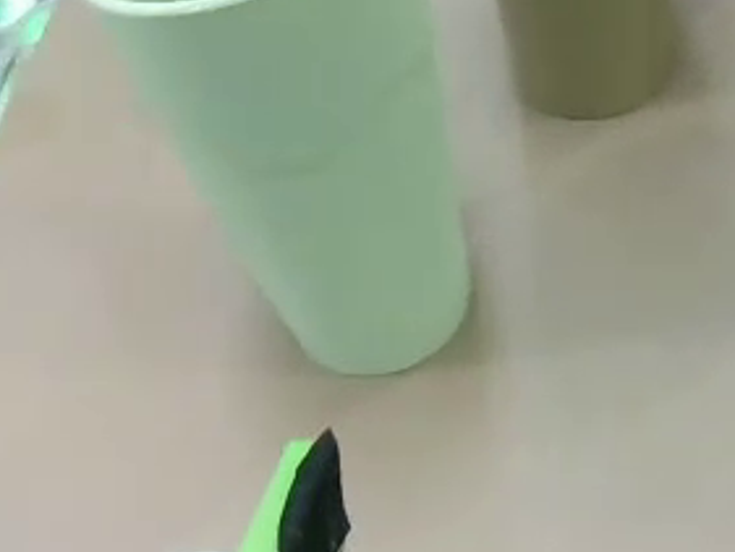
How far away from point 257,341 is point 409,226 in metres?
0.098

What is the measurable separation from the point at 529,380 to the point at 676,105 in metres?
0.143

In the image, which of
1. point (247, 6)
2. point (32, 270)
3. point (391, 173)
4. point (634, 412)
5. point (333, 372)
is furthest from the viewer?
point (32, 270)

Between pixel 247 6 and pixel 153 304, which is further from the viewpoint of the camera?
pixel 153 304

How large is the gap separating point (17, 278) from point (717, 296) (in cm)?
29.0

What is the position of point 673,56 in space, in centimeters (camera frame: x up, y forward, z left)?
(9.6, 38.8, -13.3)

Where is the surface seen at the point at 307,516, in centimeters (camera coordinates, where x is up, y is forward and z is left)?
(-3.2, 12.3, 0.9)

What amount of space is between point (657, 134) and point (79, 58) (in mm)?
319

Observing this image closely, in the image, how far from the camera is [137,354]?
1.168 feet

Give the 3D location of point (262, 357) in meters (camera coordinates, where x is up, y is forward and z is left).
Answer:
(-0.030, 0.340, 0.038)

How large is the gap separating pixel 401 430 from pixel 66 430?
129 millimetres

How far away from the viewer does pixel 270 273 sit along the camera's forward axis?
0.934ft

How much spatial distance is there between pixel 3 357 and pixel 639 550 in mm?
259

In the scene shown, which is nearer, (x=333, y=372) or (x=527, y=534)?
(x=527, y=534)

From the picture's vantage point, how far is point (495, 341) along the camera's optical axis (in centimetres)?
31.9

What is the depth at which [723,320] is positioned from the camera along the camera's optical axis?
30.0 centimetres

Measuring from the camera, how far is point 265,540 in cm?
11.4

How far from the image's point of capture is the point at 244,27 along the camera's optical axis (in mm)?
199

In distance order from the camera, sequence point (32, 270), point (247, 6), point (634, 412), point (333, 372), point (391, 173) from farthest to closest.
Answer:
point (32, 270)
point (333, 372)
point (634, 412)
point (391, 173)
point (247, 6)

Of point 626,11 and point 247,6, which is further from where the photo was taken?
point 626,11

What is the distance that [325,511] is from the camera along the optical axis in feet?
0.434

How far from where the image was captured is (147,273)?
382 mm

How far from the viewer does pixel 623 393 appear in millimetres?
294
